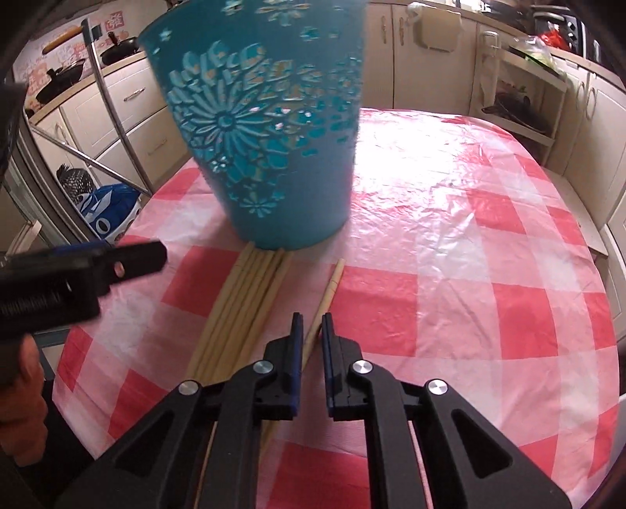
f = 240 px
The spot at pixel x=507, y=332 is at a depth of 10.9 cm.
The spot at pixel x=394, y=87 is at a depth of 82.5 cm.
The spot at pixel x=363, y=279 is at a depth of 14.7 cm.
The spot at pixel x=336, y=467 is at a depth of 8.3 cm.
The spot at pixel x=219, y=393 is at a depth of 7.3 cm.
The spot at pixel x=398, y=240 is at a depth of 16.3 cm.
